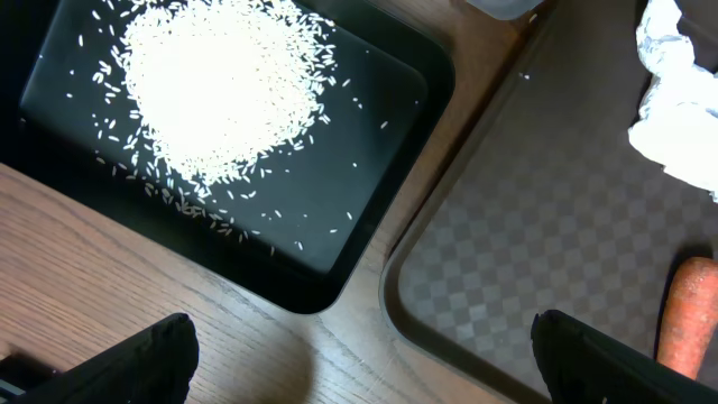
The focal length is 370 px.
Query: If we cropped this photo down to only its left half, would the white tissue near 674,134 still be in it?
A: yes
B: no
Result: B
Query: After a quarter turn to the right, which edge would the white tissue near 674,134 be closer to, the top or bottom?
A: bottom
B: top
Result: A
